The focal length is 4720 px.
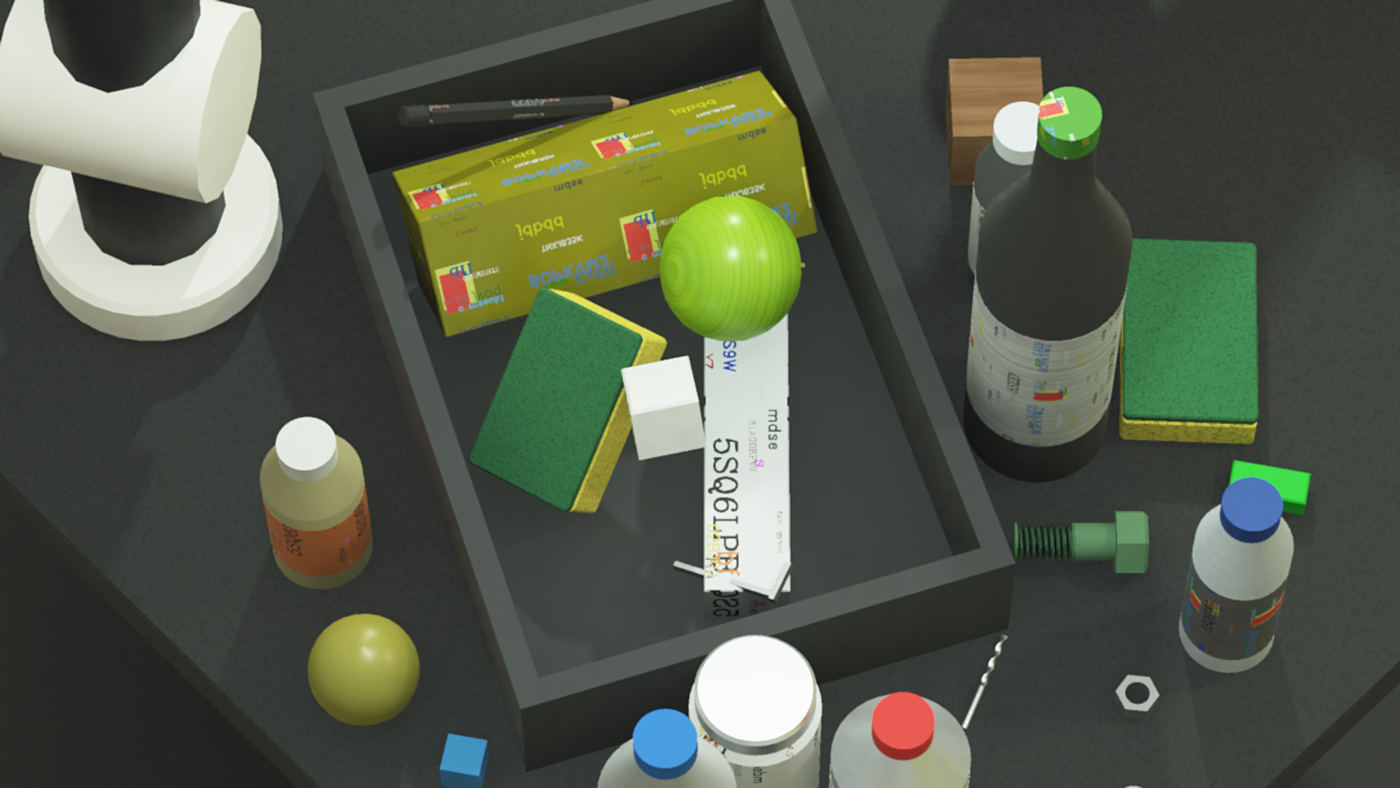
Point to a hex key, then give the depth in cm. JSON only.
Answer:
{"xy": [744, 586], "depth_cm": 240.3}

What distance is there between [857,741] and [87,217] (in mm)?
521

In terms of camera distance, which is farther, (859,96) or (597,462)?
(859,96)

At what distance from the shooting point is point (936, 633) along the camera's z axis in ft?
7.910

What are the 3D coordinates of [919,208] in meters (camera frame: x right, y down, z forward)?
(0.119, -0.101, 2.558)

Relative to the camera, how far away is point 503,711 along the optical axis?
2414 mm

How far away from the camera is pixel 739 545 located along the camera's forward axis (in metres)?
2.416

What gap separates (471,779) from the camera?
2.380 m

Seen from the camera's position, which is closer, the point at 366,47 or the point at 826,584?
the point at 826,584

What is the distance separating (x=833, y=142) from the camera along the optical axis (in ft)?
8.171

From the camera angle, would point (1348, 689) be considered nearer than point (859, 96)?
Yes

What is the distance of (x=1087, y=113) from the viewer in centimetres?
223.1

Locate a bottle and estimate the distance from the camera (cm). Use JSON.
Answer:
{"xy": [900, 746], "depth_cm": 225.1}

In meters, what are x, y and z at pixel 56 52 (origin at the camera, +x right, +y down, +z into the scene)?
(-0.323, -0.172, 2.368)

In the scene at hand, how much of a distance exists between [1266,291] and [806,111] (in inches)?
10.49

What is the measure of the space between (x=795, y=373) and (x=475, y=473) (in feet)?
0.587

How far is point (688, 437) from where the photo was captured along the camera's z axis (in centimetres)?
240.6

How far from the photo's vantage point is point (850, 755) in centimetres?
228.3

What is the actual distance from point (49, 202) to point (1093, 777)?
63.6cm
